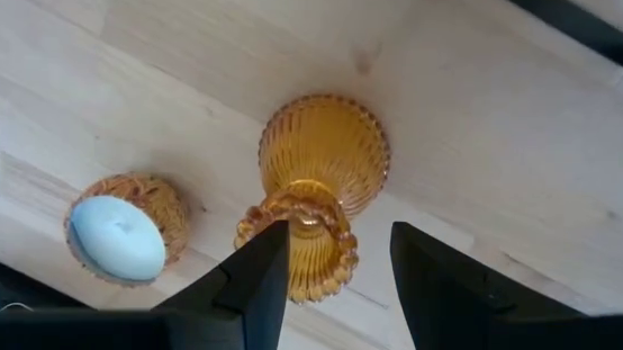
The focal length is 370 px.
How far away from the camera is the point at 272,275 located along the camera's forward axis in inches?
3.14

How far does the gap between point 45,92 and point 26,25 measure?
1.39 inches

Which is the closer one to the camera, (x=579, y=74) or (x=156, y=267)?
(x=579, y=74)

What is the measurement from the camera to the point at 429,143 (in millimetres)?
187

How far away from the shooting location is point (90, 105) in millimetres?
204

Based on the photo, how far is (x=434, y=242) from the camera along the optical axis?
90 mm

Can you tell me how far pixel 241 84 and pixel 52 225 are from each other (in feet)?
0.542

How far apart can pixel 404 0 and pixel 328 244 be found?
0.115 meters

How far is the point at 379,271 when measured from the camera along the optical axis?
0.220m

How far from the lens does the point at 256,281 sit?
6.9 centimetres

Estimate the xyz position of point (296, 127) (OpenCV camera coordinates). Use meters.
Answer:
(-0.007, -0.021, 0.166)

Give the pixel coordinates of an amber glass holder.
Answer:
[323,167]

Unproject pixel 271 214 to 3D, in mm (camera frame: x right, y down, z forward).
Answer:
(-13, 13, 119)

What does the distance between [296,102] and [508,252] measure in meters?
0.144

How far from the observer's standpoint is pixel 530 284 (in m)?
0.210

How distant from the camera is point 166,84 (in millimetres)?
193

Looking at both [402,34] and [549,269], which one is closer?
[402,34]
